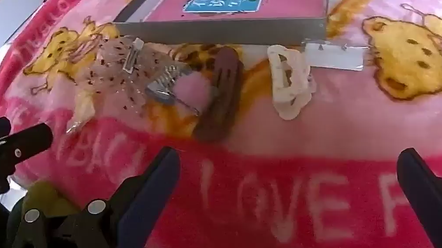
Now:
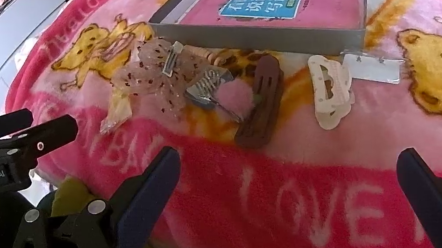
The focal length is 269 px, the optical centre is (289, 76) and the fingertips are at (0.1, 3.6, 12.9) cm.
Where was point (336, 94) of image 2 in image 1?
[294, 83]
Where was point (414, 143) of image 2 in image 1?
[382, 131]
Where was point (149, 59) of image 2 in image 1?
[110, 56]
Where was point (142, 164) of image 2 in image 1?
[106, 163]
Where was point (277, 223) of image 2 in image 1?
[239, 218]
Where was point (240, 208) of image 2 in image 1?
[201, 203]
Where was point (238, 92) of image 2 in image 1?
[197, 86]
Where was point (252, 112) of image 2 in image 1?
[210, 105]
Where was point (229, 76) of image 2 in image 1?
[189, 70]
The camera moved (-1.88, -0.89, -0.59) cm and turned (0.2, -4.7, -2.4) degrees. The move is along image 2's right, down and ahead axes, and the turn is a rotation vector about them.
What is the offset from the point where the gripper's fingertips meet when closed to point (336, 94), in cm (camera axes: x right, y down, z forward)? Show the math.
Same point in image 1: (294, 83)
Lens distortion: small
Without the rotation = (294, 83) rotated by (-0.2, 4.7, 2.4) degrees = (316, 85)
Disparity in x = 316 - 336 = -20 px
Pixels from centre = 316 - 289 = 27 px
Depth = (focal length * move right - pixels from centre * move ahead) / disparity = (269 * (-1.88) - 27 * (-0.59)) / (-20) = (-505.72 - (-15.93)) / (-20) = -489.79 / (-20) = 24.5 cm
Right of the camera = (x - centre x) * depth / focal length = (336 - 289) * 24.5 / 269 = 4.3 cm
Down from the camera = (y - centre y) * depth / focal length = (94 - 76) * 24.5 / 269 = 1.6 cm
From the fingertips = (right, down, depth) - fingertips = (4.3, 1.6, 24.5) - (0.1, 3.6, 12.9) = (4.2, -2.0, 11.6) cm
Would closing now pinch that exact spot? no
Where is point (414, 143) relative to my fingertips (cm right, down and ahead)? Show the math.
Same point in image 1: (382, 131)
Lens distortion: too large to triangulate
Estimated depth ~ 21.8 cm
Right of the camera ~ 11.3 cm
Down from the camera ~ 6.0 cm
From the fingertips = (right, down, depth) - fingertips = (11.3, 6.0, 21.8) - (0.1, 3.6, 12.9) = (11.2, 2.4, 8.9) cm
Would closing now pinch that exact spot? no
